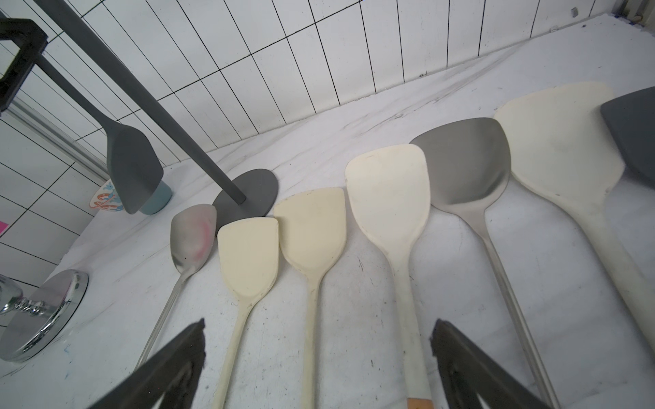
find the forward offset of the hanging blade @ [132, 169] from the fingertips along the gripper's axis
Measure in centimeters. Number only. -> 20.4
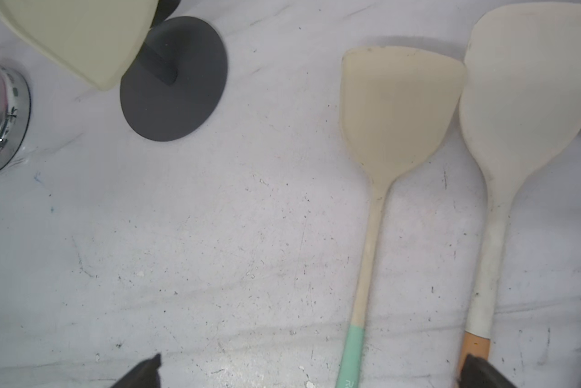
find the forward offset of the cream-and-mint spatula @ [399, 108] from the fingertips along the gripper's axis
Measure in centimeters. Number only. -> 19.4
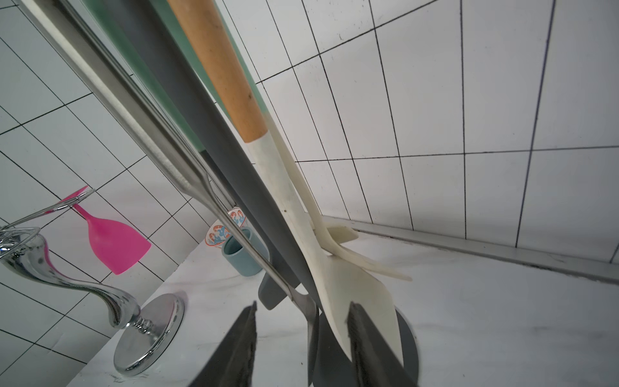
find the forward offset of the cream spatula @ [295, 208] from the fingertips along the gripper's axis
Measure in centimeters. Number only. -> 5.8
